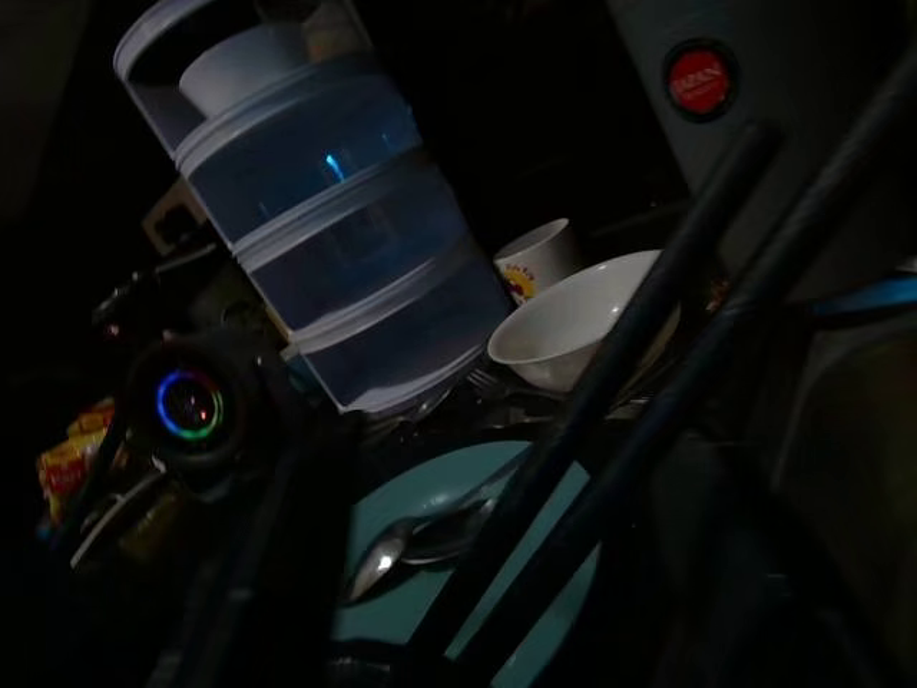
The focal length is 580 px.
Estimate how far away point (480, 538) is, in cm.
9.7
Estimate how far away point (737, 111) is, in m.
0.342
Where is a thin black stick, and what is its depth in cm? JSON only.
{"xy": [742, 165], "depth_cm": 9.0}
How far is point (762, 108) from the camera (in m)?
0.336
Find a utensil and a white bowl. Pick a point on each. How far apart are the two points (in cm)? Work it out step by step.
Utensil: at (542, 257), depth ~ 54.3 cm
White bowl: at (260, 56), depth ~ 50.1 cm
Difference in the image plane ~ 30.3 cm
Depth difference = 54.3 - 50.1 = 4.2 cm
Distance = sqrt(difference in the image plane**2 + depth difference**2) = sqrt(30.3**2 + 4.2**2) = 30.6 cm
